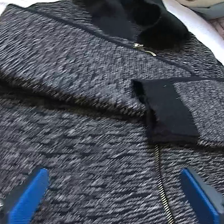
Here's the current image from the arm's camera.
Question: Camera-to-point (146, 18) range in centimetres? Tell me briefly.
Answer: I'd estimate 28.5 centimeters.

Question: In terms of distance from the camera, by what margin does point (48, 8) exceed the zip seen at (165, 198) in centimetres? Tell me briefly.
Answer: Roughly 9.2 centimeters farther from the camera.

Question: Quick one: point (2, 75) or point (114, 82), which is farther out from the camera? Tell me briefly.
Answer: Point (114, 82), it's more distant.

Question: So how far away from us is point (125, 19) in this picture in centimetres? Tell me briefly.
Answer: The camera is 29.5 centimeters from point (125, 19).

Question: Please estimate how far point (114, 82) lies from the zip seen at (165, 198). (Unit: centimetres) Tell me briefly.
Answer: It comes to 14.1 centimeters.

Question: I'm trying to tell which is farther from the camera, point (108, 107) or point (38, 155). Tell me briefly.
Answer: Point (108, 107) is further away.

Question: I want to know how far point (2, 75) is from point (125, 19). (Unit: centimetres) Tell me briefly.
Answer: About 25.7 centimeters.

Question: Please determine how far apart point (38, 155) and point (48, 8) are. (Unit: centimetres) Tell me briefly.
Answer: Straight line: 24.5 centimeters.

